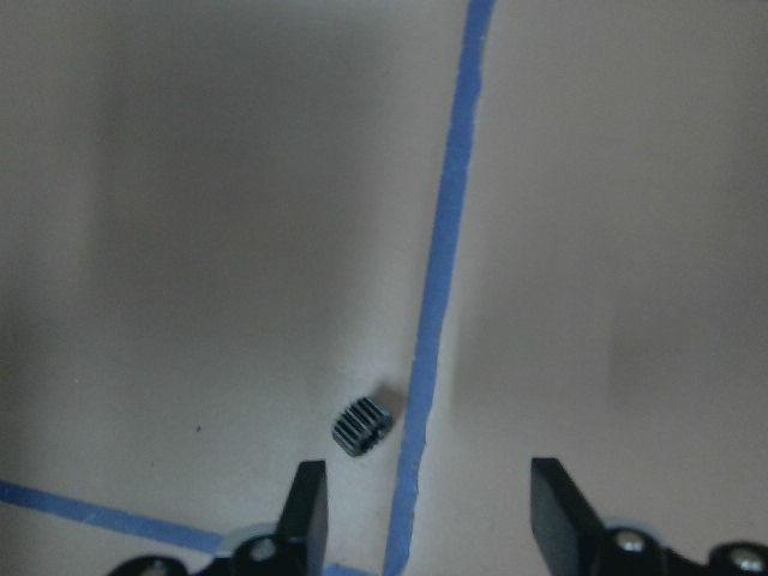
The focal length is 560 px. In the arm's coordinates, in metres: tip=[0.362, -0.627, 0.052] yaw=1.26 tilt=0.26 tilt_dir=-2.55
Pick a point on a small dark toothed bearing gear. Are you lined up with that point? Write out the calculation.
Small dark toothed bearing gear: at (364, 423)
Where the gripper would land: (448, 441)
Offset right in the image: about -0.033 m
Offset up in the image: about 0.007 m
Image right, in the arm's axes = (cos(yaw), sin(yaw)) = (cos(1.26), sin(1.26)) = (0.306, 0.952)
Image up, in the arm's axes = (-sin(yaw), cos(yaw)) = (-0.952, 0.306)
Move = offset right * image right + offset up * image up = -0.033 * (0.306, 0.952) + 0.007 * (-0.952, 0.306) = (-0.017, -0.029) m
Goal = tip + move = (0.362, -0.627) + (-0.017, -0.029) = (0.345, -0.656) m
Distance to move = sqrt((-0.017)^2 + (-0.029)^2) = 0.034 m
Lined up (within 0.02 m)? 0.034 >= 0.02, so no
